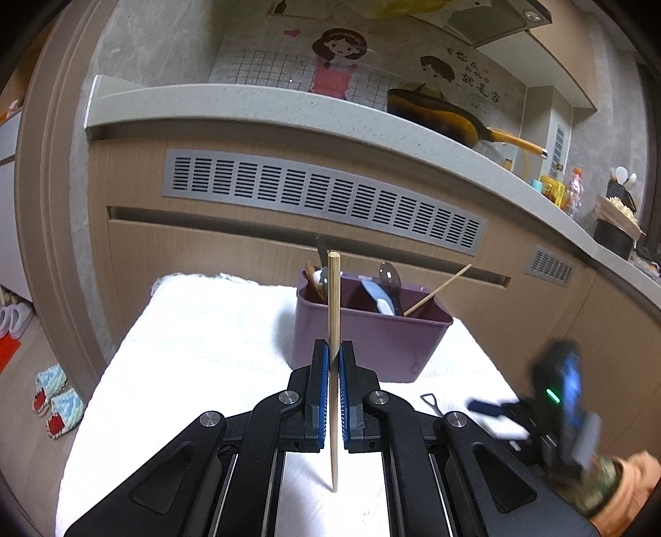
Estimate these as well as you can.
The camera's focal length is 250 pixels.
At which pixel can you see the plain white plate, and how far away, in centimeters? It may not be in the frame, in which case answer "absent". absent
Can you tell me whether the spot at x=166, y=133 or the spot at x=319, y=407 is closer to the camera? The spot at x=319, y=407.
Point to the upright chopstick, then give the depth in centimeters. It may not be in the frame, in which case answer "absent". x=334, y=313, 11 centimeters
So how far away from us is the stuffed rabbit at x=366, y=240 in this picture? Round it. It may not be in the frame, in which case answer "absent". absent
